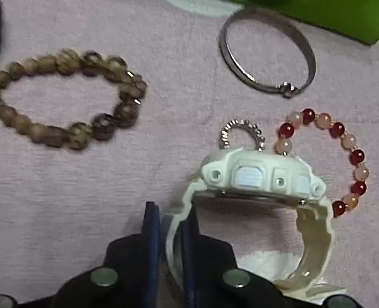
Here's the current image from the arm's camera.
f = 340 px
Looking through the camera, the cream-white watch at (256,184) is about 11.5 centimeters away.
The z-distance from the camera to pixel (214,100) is 17.0 centimeters.
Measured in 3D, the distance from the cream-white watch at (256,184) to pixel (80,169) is 7.3 centimeters.
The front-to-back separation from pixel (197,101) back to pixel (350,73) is 3.9 centimeters.
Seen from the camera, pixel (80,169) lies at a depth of 14.0 centimeters.
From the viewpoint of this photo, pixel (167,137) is 15.6 centimeters away.
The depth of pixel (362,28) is 20.9 centimeters.
